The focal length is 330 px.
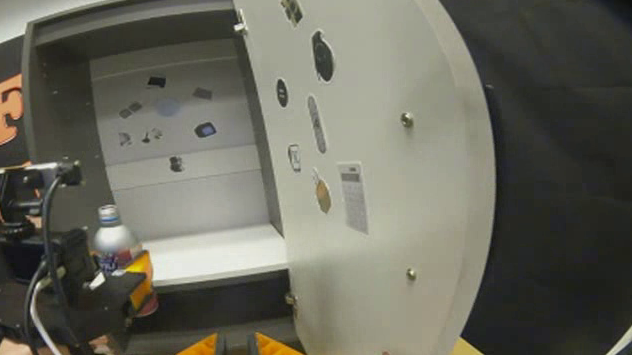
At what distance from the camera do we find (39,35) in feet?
0.895

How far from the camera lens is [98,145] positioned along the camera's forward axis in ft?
1.786

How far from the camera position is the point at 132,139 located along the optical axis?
0.599m

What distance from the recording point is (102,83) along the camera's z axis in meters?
0.544

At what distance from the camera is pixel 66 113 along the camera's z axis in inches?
15.45

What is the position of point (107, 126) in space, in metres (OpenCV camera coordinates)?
(-0.435, -0.140, 0.569)

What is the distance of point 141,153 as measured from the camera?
61.2 cm

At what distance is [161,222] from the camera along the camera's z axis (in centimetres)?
64.8

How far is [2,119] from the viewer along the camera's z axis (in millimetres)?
532

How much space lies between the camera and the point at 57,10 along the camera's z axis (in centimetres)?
63.9
